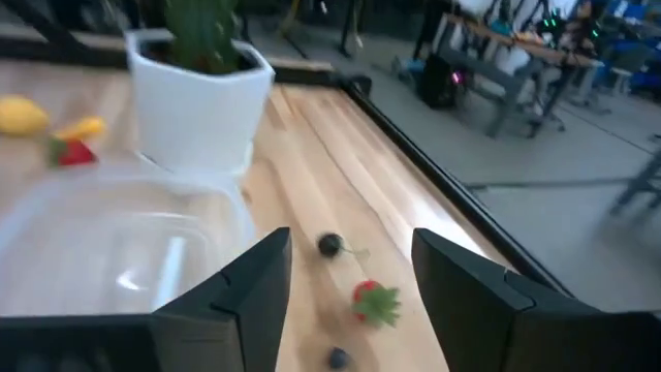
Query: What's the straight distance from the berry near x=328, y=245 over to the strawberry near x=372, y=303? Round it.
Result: about 7 centimeters
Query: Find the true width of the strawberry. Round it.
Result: about 4 centimeters
